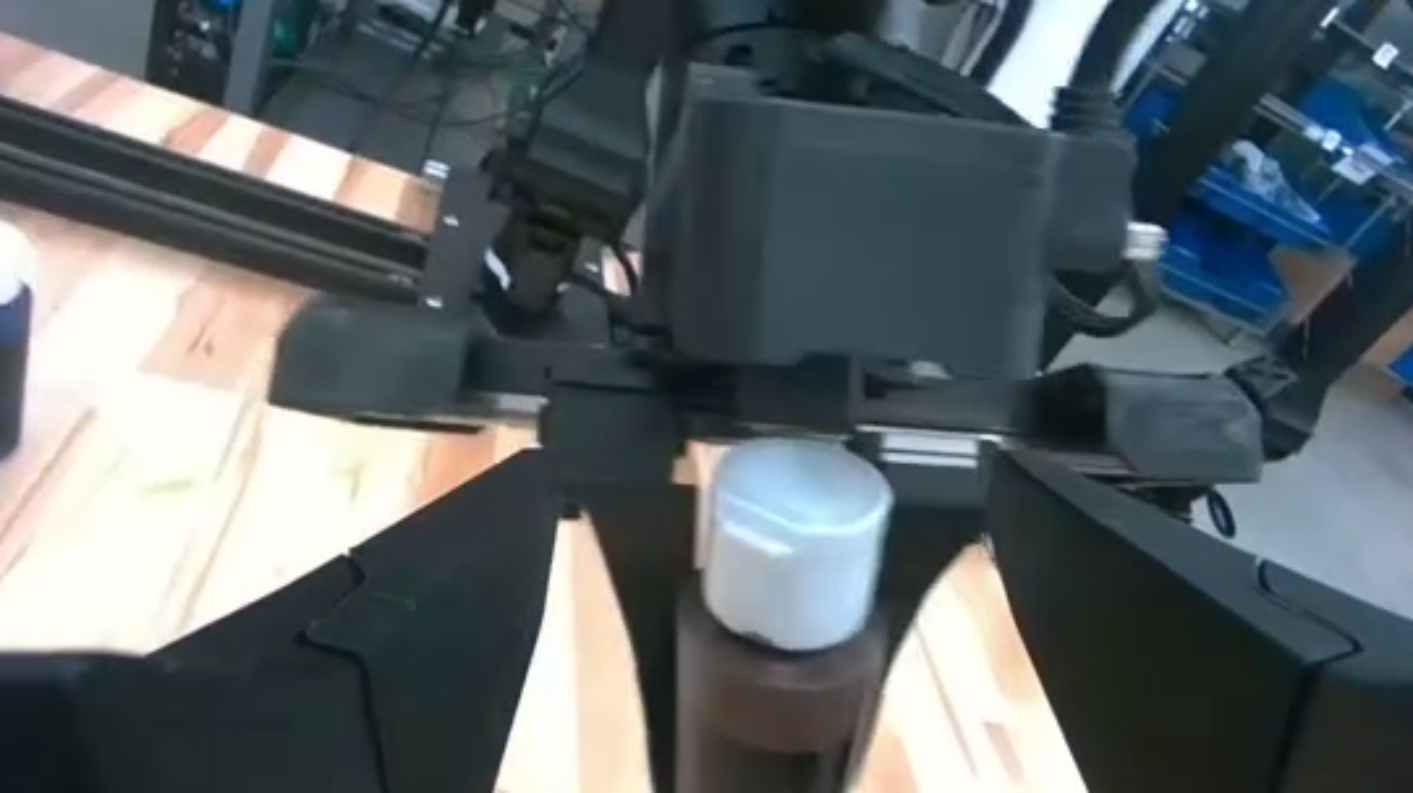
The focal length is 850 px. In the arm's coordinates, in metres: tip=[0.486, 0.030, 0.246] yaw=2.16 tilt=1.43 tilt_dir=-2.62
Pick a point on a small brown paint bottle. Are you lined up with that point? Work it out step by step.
Small brown paint bottle: at (773, 668)
Going straight down, the gripper lands at: (752, 549)
Offset right in the picture ≈ 0.010 m
Offset up in the picture ≈ -0.005 m
Picture right, in the arm's axes = (cos(yaw), sin(yaw)) = (cos(2.16), sin(2.16)) = (-0.556, 0.831)
Picture up, in the arm's axes = (-sin(yaw), cos(yaw)) = (-0.831, -0.556)
Move = offset right × picture right + offset up × picture up = 0.010 × (-0.556, 0.831) + (-0.005) × (-0.831, -0.556) = (-0.001, 0.011) m
New position = tip + move = (0.486, 0.030) + (-0.001, 0.011) = (0.485, 0.041) m
Distance to move = √((-0.001)² + 0.011²) = 0.011 m
Lined up (within 0.02 m)? 0.011 < 0.02, so yes
